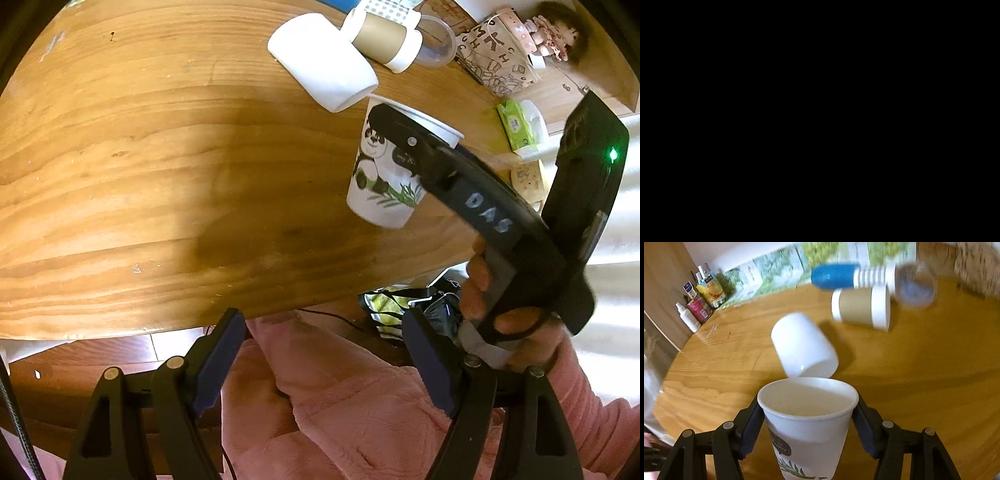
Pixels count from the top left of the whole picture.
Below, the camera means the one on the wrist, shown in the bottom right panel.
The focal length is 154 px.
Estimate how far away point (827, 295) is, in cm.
31.8
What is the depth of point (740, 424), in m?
0.075
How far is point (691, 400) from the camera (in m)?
0.246
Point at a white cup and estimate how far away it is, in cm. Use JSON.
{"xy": [804, 345], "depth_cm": 17.2}
